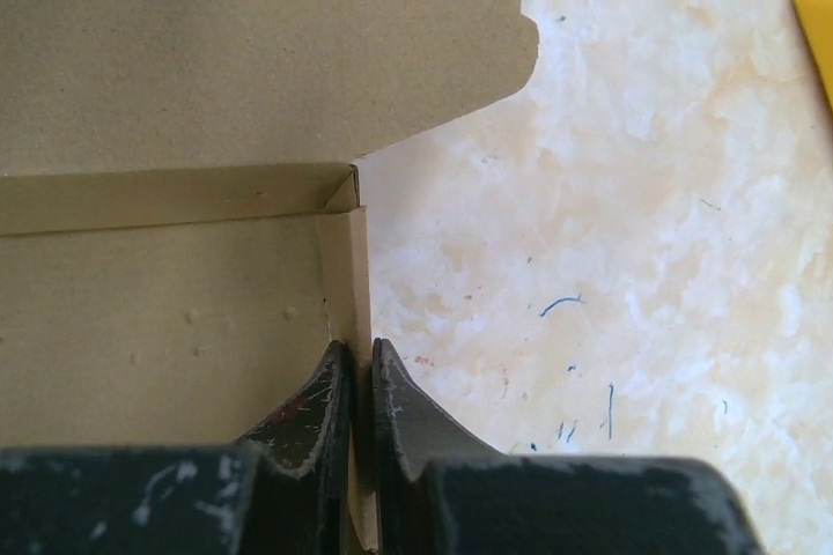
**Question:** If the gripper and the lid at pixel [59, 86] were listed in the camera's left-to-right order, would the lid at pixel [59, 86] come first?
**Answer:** yes

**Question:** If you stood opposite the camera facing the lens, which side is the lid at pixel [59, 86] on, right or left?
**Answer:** right

